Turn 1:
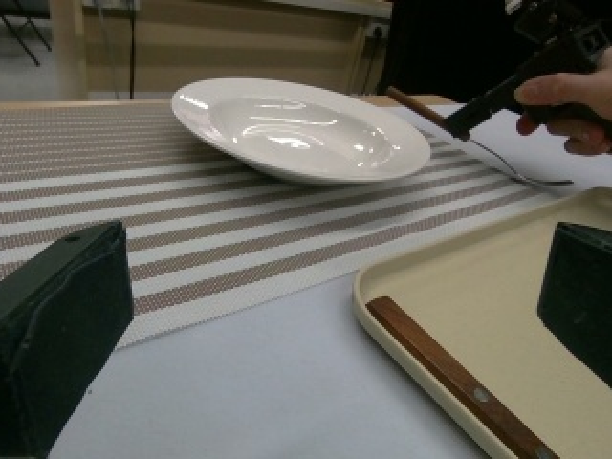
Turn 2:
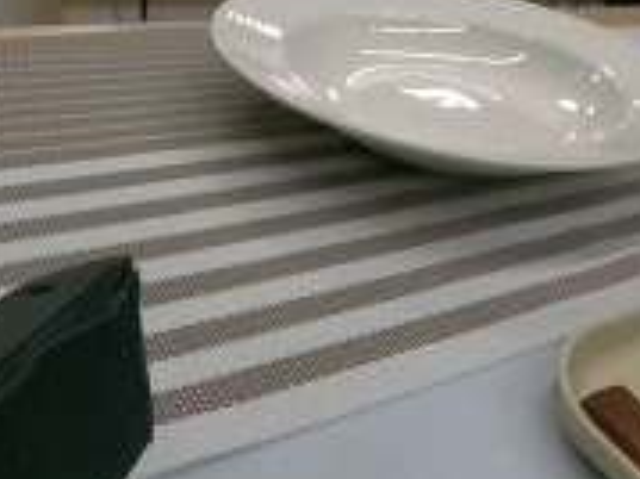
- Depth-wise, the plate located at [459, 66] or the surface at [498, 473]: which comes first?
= surface at [498, 473]
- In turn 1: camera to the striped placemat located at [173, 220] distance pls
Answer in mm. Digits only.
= 247
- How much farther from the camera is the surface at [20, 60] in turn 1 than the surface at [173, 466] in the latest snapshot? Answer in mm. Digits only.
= 2362
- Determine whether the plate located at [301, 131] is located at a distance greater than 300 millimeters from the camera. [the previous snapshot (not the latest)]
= yes
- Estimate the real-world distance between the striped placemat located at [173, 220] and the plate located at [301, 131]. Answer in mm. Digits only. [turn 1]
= 191
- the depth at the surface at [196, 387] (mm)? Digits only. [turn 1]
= 160
